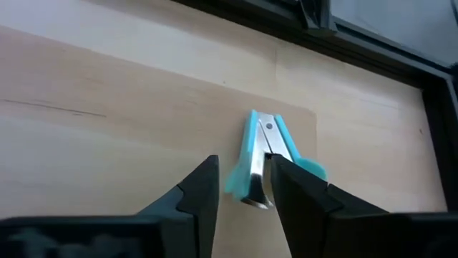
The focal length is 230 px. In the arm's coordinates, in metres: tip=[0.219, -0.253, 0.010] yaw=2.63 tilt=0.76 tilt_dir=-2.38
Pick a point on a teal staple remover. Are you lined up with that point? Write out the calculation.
Teal staple remover: at (262, 155)
Spot straight below the gripper: (245, 171)
Gap right in the picture ≈ 0.011 m
Gap up in the picture ≈ 0.009 m
Picture right, in the arm's axes = (cos(yaw), sin(yaw)) = (cos(2.63), sin(2.63)) = (-0.872, 0.490)
Picture up, in the arm's axes = (-sin(yaw), cos(yaw)) = (-0.490, -0.872)
Move = gap right × picture right + gap up × picture up = 0.011 × (-0.872, 0.490) + 0.009 × (-0.490, -0.872) = (-0.014, -0.002) m
Goal = tip + move = (0.219, -0.253) + (-0.014, -0.002) = (0.205, -0.255) m
Distance to move = √((-0.014)² + (-0.002)²) = 0.014 m
Lined up (within 0.02 m)? 0.014 < 0.02, so yes
